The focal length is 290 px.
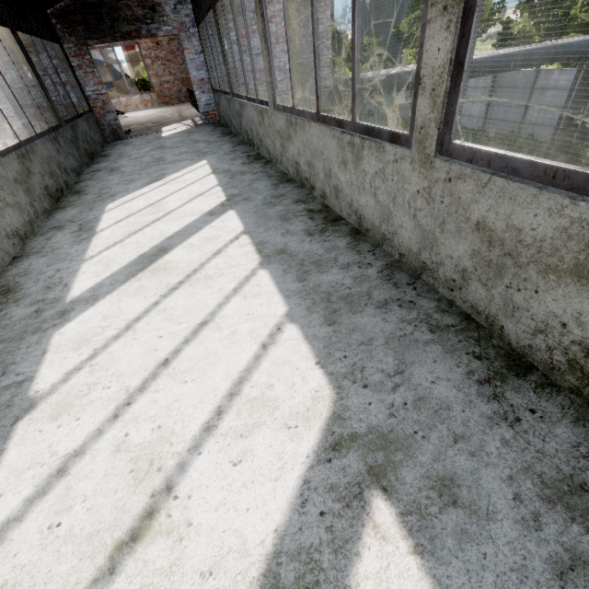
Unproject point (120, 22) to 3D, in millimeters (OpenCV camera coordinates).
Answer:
(-4522, -7052, 7637)

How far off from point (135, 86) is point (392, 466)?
41.2m

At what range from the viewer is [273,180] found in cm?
423

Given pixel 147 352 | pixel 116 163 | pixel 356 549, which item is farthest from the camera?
pixel 116 163

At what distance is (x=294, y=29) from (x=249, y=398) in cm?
1133

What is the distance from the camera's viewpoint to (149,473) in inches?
50.9

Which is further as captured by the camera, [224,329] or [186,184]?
[186,184]

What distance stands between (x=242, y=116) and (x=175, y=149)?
1.87m

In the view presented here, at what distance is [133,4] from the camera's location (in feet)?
24.7

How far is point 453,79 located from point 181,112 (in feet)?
48.4

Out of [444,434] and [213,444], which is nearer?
[444,434]

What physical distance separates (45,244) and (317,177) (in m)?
3.23

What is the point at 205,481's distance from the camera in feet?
4.07

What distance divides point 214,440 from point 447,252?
167 cm

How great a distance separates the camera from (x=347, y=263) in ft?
7.80

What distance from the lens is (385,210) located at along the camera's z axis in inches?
90.7

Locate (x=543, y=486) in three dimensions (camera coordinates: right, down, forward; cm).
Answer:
(92, 71, 109)

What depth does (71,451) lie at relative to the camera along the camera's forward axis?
1.41m

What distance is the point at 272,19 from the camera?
8641 mm

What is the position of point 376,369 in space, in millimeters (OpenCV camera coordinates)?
(440, 400, 1572)

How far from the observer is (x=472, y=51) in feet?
4.46

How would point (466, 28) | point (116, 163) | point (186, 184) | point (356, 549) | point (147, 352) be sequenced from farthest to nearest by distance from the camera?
point (116, 163)
point (186, 184)
point (147, 352)
point (466, 28)
point (356, 549)

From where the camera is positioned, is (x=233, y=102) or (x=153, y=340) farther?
(x=233, y=102)
